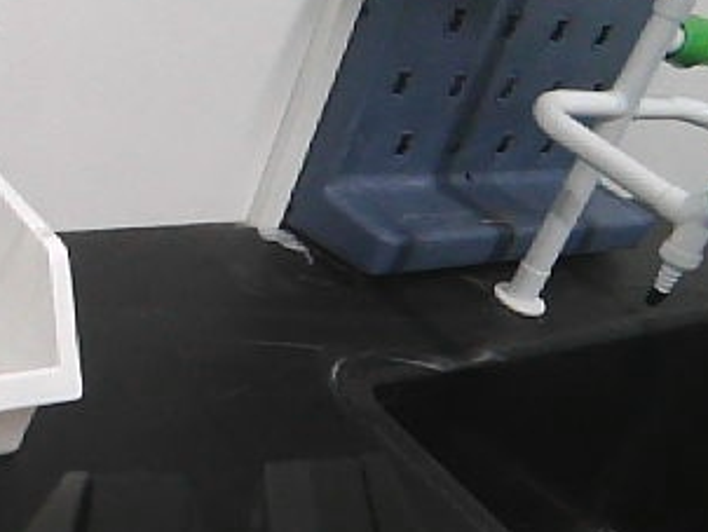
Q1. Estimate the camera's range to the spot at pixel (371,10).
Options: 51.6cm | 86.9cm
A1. 86.9cm

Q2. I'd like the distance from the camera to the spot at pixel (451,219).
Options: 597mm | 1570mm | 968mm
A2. 968mm

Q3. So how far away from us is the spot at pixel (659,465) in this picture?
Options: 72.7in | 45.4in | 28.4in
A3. 45.4in

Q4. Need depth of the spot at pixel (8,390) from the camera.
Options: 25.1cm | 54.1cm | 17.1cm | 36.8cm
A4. 54.1cm

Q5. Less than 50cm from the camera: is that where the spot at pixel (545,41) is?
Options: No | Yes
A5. No

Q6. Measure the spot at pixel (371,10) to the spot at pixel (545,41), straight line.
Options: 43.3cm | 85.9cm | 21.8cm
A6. 21.8cm

